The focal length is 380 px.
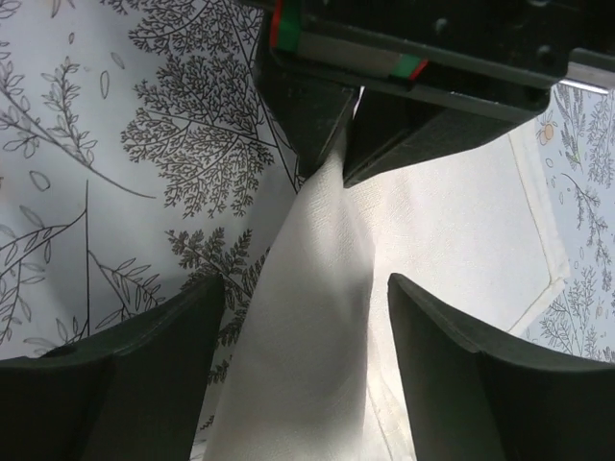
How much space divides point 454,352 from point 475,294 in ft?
0.561

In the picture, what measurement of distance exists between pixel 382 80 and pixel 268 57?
0.024 m

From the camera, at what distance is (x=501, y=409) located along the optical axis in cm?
6.1

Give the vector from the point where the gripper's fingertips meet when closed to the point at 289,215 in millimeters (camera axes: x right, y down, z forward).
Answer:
(-6, -27, 2)

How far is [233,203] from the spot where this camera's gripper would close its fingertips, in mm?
43

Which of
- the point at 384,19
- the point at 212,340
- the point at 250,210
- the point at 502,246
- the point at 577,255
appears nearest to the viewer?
the point at 384,19

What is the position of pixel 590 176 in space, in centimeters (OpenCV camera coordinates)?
(22.1, -4.6, 29.2)

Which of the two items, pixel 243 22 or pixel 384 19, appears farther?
pixel 243 22

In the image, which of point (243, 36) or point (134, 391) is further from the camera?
point (243, 36)

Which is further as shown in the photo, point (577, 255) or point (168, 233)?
point (577, 255)

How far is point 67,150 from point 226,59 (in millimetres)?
68

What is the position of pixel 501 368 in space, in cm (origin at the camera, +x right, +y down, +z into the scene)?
(3.2, 2.2, 6.2)

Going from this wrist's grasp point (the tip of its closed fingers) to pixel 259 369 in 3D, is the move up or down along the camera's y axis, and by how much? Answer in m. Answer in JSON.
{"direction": "down", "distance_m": 0.033}

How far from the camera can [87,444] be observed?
2.48 inches

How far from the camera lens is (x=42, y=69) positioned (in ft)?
0.394

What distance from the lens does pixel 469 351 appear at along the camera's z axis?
75 millimetres

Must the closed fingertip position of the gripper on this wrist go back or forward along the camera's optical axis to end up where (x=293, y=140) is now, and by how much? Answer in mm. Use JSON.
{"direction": "back", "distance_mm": 34}

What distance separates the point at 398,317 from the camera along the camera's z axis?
0.130 m

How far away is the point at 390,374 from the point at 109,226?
15.7cm

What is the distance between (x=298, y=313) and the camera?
146mm

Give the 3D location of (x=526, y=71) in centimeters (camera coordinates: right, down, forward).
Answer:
(3.9, -2.9, 6.7)

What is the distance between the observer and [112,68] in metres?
0.130

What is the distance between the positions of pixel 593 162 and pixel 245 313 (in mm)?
298

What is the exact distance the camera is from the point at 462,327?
0.299 ft

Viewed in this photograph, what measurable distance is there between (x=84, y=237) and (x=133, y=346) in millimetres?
70

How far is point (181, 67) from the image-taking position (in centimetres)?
14.1

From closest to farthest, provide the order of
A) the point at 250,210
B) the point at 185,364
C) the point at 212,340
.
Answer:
the point at 185,364
the point at 212,340
the point at 250,210
